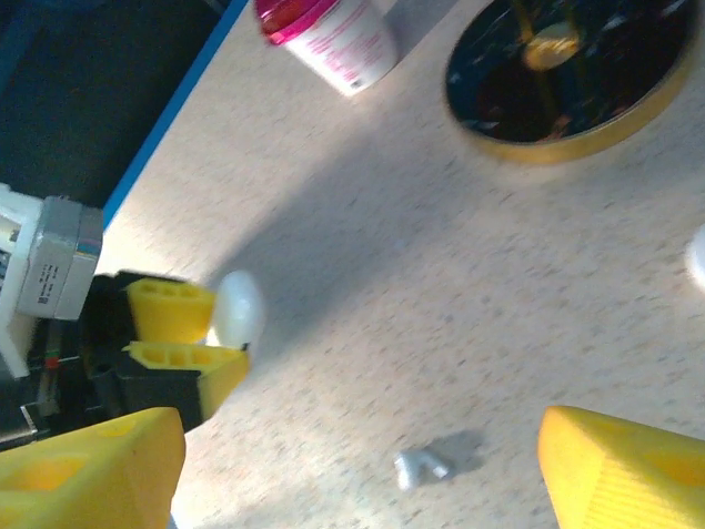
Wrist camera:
<question>Tell me whether point (32, 348) is closer to the camera than point (188, 79).
(1) No
(2) Yes</question>
<answer>2</answer>
<question>If I'm looking through this camera, how far away is point (618, 244)?
(1) 7 centimetres
(2) 4 centimetres
(3) 13 centimetres
(4) 24 centimetres</question>
<answer>4</answer>
<question>How far are point (188, 79) and point (375, 38) from each other?
(1) 13 centimetres
(2) 23 centimetres
(3) 42 centimetres
(4) 77 centimetres</question>
<answer>3</answer>
